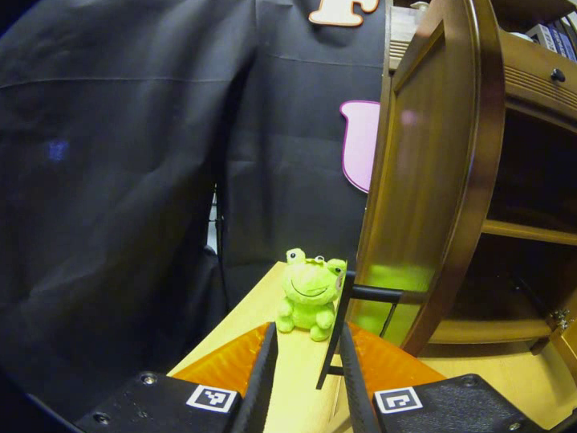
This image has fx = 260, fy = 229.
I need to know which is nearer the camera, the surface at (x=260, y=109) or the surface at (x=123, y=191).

the surface at (x=123, y=191)

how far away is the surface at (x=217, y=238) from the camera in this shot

790 millimeters

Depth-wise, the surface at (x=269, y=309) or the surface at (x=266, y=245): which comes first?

the surface at (x=269, y=309)

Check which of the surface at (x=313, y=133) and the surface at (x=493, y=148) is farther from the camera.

the surface at (x=313, y=133)

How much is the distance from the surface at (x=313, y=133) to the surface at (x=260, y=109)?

185 millimeters

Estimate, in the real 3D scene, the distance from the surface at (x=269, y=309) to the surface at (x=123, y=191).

511 millimeters

